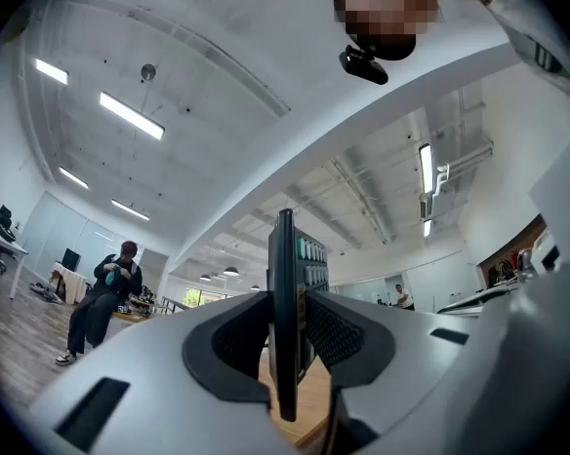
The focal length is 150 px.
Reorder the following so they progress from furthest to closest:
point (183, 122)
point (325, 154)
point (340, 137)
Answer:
1. point (183, 122)
2. point (325, 154)
3. point (340, 137)

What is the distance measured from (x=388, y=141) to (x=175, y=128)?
4.060 m

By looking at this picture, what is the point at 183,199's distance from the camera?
12.878ft

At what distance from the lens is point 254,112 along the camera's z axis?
6.675 feet

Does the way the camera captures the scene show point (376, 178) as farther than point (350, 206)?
No

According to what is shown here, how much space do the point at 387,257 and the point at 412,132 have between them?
5370mm

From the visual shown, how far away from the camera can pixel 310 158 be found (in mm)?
1103

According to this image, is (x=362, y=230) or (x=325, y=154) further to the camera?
(x=362, y=230)

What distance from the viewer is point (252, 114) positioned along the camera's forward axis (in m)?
2.066

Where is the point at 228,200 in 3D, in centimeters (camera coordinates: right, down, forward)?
(-77.9, -37.7, 195.9)

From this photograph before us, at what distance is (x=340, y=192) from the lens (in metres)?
3.563

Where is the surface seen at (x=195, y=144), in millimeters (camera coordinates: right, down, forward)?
(-1827, -1679, 2499)

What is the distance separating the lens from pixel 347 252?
7.007 metres

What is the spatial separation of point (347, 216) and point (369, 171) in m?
1.911

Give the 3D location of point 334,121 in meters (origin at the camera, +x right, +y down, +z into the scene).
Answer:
(0.356, -0.768, 0.894)

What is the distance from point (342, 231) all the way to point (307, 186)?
8.515ft

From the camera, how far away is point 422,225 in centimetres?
440.8

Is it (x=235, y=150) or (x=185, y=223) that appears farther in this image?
(x=185, y=223)

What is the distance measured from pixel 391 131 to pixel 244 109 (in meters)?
2.561

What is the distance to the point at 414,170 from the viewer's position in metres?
2.551

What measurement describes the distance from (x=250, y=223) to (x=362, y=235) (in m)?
4.387

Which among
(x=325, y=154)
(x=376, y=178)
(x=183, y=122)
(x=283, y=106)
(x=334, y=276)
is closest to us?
(x=325, y=154)

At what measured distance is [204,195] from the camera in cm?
380.3
